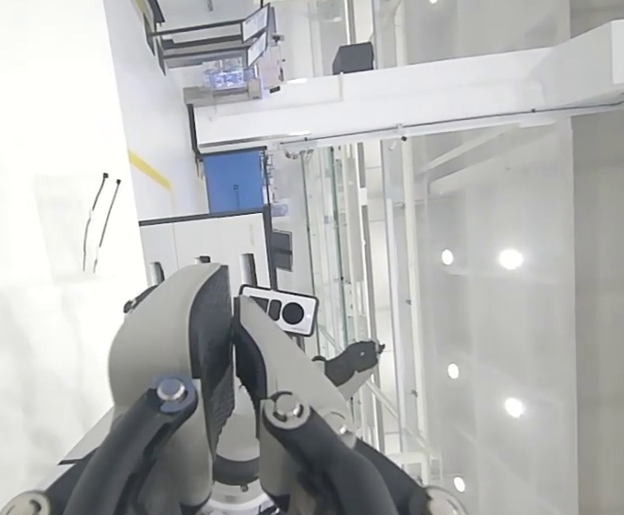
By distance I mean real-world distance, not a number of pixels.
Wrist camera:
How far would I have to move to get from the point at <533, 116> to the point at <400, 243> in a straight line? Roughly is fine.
1.6 metres
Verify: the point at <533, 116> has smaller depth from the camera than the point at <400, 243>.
yes
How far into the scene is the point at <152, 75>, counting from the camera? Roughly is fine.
2.6 metres
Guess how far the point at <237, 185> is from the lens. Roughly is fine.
3.3 metres
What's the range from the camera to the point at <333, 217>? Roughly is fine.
4.6 metres
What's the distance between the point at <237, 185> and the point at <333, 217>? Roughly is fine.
1.5 metres
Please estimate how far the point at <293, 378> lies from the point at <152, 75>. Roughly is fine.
3.0 metres
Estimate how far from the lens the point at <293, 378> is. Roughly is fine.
0.1 metres
